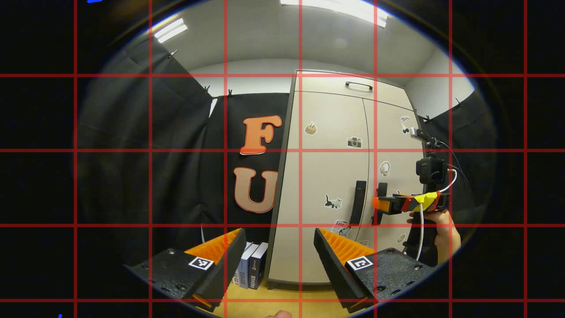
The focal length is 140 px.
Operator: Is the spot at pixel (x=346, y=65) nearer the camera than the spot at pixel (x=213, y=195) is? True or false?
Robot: false
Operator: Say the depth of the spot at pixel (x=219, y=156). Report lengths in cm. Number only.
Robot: 91.1
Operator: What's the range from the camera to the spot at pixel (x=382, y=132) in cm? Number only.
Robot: 37.7
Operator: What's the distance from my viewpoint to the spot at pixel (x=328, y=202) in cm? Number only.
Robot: 37.2
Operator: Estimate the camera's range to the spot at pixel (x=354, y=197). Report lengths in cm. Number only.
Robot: 33.1
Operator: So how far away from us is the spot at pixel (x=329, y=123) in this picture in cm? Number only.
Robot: 41.9
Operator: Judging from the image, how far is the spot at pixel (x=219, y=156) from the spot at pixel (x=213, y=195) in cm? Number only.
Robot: 31.3
